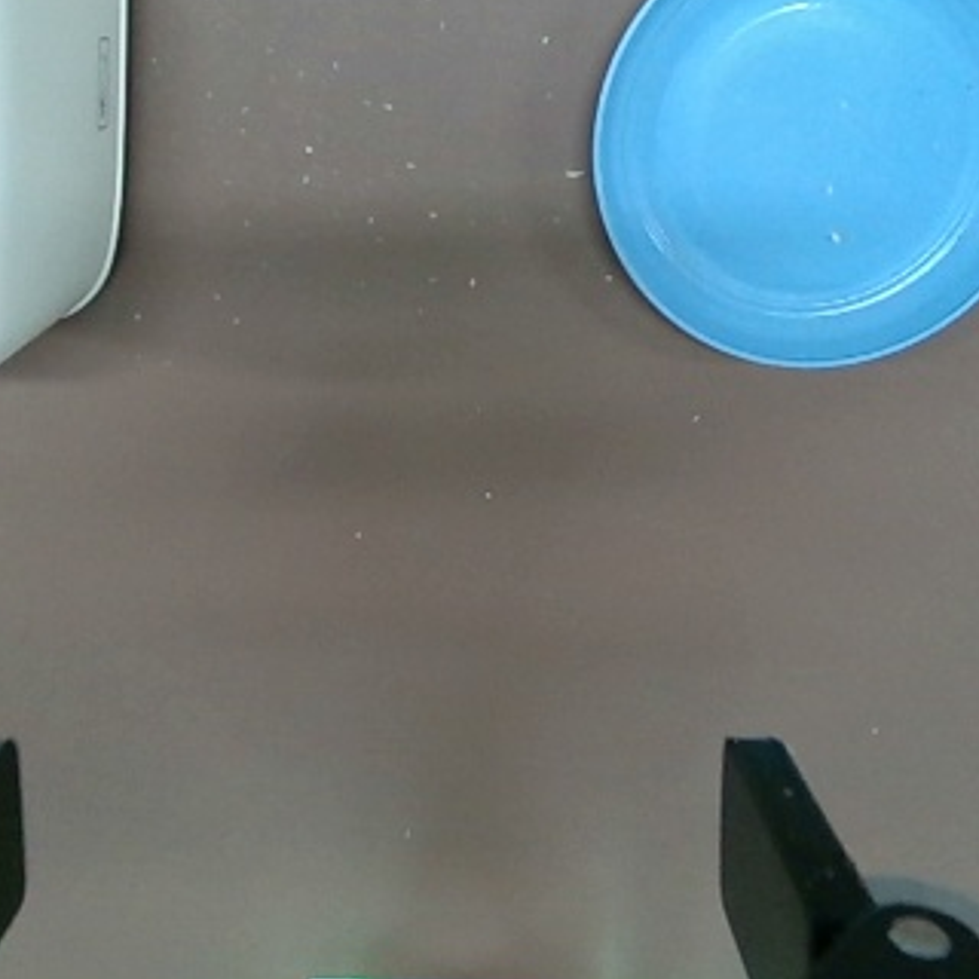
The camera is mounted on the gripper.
Name the horizontal direction in the image that the blue plate at (830, 96) should be moved to align with the gripper.
left
If the goal is to close the gap to the blue plate at (830, 96), should the gripper travel up or down in the image?
up
Would a 210 mm advance of the gripper leave its fingertips short of the spot where they're even with the blue plate at (830, 96)? True or false?
true
